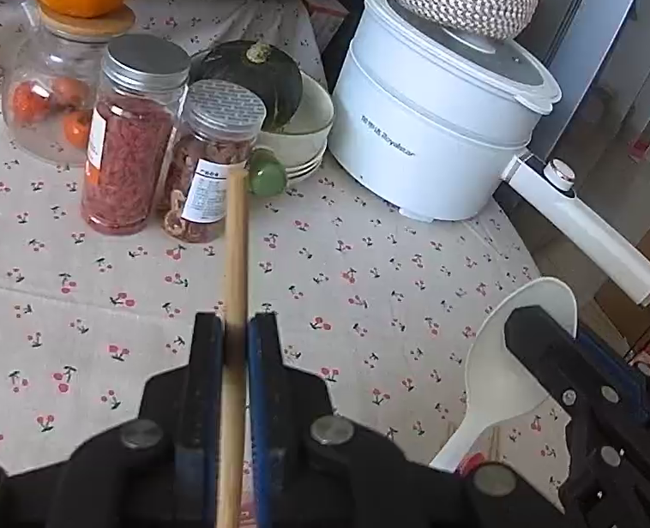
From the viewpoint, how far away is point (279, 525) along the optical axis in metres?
0.071

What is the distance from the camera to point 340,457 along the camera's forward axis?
0.079 meters

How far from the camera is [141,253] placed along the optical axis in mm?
382

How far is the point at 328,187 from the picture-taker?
0.537 metres

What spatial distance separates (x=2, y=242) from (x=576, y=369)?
362mm

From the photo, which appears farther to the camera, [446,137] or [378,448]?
[446,137]

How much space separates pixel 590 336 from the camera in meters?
0.166

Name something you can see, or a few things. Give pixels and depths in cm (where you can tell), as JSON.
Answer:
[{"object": "wooden chopstick", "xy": [233, 259]}, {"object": "spoon", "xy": [510, 370], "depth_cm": 17.5}, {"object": "green squash", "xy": [266, 79], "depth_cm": 43.8}, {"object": "white pot", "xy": [437, 122], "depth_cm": 46.6}]

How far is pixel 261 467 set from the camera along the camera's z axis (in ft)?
0.258

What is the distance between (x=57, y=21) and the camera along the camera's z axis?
1.092ft

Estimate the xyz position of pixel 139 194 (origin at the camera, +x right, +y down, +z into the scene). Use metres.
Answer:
(-0.134, -0.050, 0.362)

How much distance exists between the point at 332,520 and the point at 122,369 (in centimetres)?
27.3

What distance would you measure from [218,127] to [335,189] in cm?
21.7

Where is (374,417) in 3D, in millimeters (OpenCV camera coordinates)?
(37, 109, 367)

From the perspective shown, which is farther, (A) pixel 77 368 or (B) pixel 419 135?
(B) pixel 419 135

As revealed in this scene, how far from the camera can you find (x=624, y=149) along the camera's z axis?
3.874ft

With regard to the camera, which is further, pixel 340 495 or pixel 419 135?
pixel 419 135

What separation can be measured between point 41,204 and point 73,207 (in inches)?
1.03
